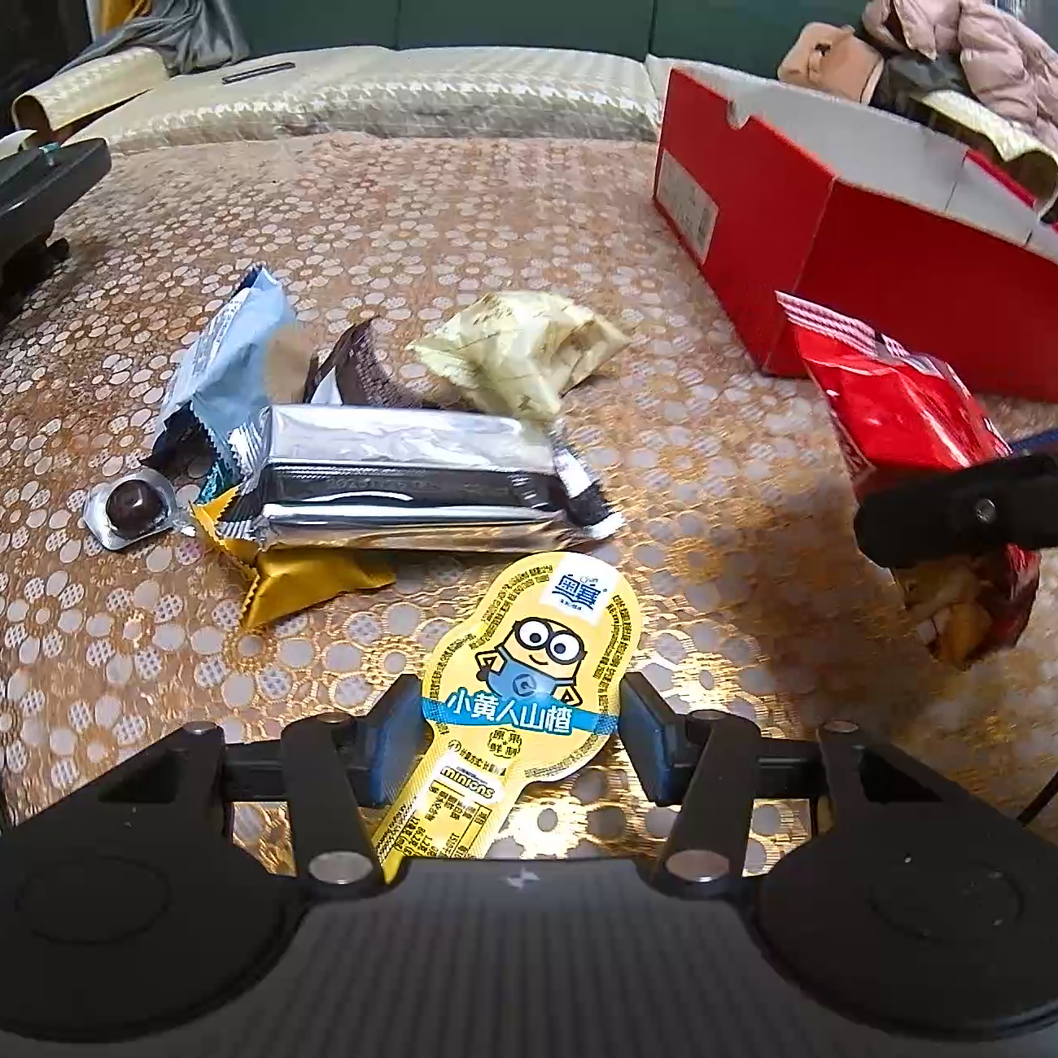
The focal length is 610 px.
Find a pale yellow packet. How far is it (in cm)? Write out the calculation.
Position in the image: (519, 684)
Endpoints: (428, 658), (561, 778)
Size in the image = √((561 - 428)² + (778 - 658)²) = 179 px
Actual size ≈ 4.6 cm
Depth = focal length × actual size / size in the image = 610 × 4.6 / 179 = 15.7 cm
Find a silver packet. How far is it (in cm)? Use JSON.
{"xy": [411, 479], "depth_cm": 18.0}
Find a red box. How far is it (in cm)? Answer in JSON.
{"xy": [859, 211], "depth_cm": 19.0}
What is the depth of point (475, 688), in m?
0.15
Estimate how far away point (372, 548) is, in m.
0.19
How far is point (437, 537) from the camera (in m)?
0.18
